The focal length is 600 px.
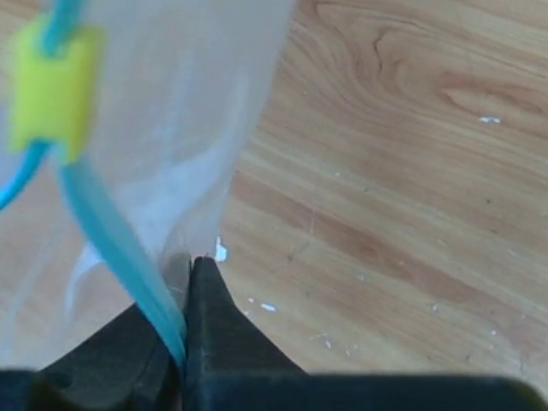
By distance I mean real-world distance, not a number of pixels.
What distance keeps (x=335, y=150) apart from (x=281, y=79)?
0.168ft

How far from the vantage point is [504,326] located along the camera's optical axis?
30.6 cm

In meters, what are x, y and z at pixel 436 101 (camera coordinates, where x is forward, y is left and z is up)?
(0.317, -0.083, 0.054)

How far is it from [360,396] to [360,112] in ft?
0.99

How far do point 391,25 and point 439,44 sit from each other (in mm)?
27

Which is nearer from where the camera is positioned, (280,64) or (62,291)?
(280,64)

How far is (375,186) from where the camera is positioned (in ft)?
1.06

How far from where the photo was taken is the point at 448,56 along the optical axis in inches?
12.42

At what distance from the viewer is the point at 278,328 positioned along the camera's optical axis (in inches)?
13.28

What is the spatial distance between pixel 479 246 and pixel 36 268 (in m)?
0.27

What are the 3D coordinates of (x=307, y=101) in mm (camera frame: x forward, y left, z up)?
(335, -18, 58)

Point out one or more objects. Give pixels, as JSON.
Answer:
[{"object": "yellow slider", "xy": [57, 88]}]

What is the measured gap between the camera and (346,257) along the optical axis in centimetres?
32.8

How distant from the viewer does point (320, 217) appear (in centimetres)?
33.2

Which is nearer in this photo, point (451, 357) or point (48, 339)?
point (451, 357)

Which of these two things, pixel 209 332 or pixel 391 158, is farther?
pixel 391 158

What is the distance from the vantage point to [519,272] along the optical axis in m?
0.30

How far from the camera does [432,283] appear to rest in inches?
12.42
